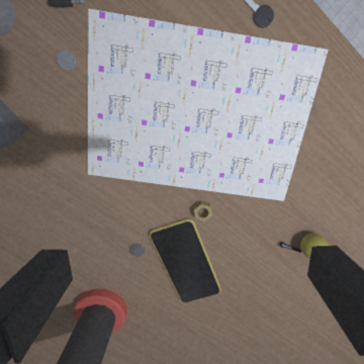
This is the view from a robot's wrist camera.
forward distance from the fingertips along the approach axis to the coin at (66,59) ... 27.0 cm
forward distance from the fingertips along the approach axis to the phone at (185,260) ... 26.8 cm
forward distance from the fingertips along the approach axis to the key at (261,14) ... 26.4 cm
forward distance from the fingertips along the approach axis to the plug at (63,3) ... 26.1 cm
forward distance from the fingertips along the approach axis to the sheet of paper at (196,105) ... 27.0 cm
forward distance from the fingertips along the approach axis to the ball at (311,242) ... 24.3 cm
